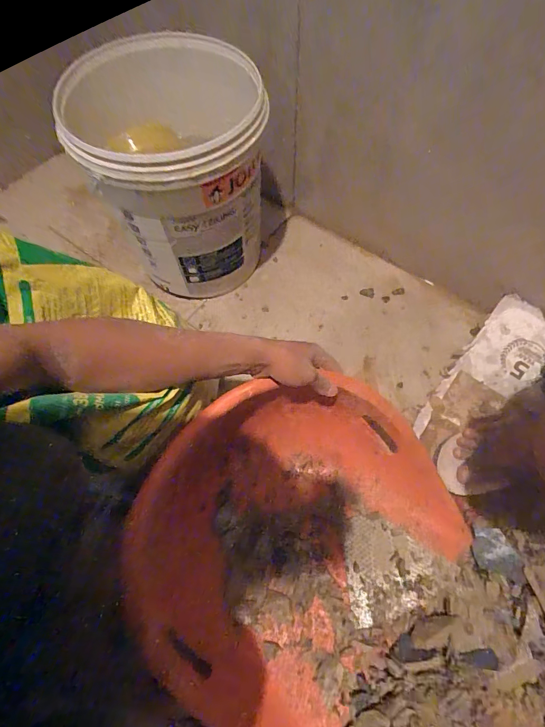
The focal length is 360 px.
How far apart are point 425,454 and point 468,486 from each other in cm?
11.1

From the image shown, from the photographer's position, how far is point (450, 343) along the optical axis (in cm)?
71.2

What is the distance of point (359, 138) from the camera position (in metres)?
0.56

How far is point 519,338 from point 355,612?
1.804ft

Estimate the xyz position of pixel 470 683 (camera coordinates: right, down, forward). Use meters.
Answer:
(0.249, 0.402, 0.453)

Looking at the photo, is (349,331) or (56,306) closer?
(56,306)

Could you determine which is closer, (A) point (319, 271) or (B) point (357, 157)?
(B) point (357, 157)

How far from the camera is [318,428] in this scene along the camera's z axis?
599 millimetres

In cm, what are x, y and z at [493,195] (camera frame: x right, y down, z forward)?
(34.7, -26.4, 56.7)

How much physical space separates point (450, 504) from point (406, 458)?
0.09 metres

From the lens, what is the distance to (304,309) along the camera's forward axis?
771 millimetres

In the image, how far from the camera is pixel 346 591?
52.4cm

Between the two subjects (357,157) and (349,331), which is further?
(349,331)

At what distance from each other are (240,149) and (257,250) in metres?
0.27

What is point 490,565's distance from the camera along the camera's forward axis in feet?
1.77

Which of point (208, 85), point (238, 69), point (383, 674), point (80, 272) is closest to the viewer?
point (80, 272)

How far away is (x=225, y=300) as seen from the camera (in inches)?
30.66

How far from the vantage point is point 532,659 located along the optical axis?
480mm

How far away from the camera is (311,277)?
2.598 ft

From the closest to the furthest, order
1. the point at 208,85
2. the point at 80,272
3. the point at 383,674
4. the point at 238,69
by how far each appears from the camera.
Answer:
the point at 80,272, the point at 383,674, the point at 238,69, the point at 208,85

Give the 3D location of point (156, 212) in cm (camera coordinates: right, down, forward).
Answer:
(-18.2, -23.6, 56.4)

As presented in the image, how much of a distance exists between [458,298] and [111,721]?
82.6 cm

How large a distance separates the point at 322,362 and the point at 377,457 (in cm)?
20.0
